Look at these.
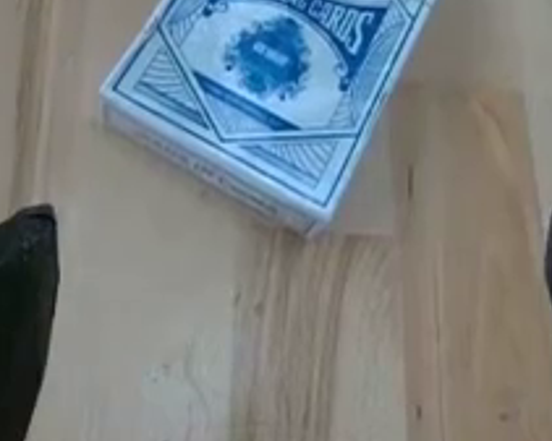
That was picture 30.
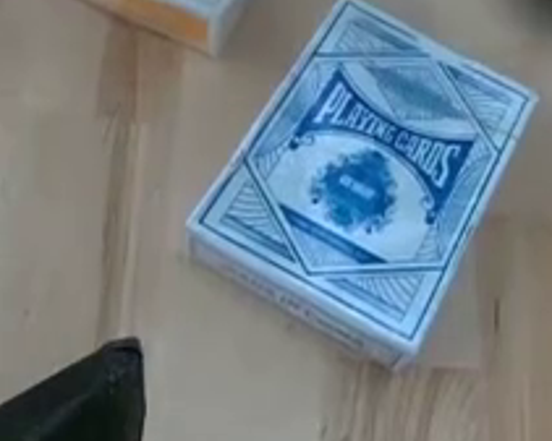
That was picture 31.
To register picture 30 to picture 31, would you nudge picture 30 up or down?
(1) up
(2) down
2

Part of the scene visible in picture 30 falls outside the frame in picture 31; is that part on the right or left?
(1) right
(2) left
1

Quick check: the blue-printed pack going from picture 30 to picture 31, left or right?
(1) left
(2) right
2

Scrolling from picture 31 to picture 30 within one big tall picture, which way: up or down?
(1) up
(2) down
2

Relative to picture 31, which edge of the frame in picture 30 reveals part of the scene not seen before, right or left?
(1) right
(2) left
1

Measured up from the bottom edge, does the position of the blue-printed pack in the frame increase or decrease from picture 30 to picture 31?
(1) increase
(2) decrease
2

